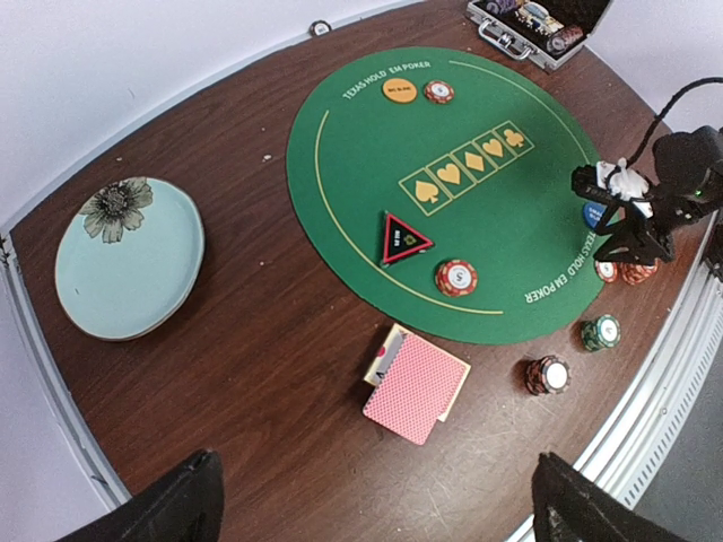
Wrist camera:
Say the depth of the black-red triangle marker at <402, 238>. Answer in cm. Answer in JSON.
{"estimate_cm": 41.7}
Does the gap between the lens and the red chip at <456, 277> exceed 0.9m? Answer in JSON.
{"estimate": false}
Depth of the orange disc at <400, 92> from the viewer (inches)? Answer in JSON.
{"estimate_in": 19.8}
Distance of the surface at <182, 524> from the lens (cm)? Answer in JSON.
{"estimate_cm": 7.1}
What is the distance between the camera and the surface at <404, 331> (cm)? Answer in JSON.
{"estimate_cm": 37.7}
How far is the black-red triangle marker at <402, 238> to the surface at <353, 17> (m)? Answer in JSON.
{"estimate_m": 0.455}
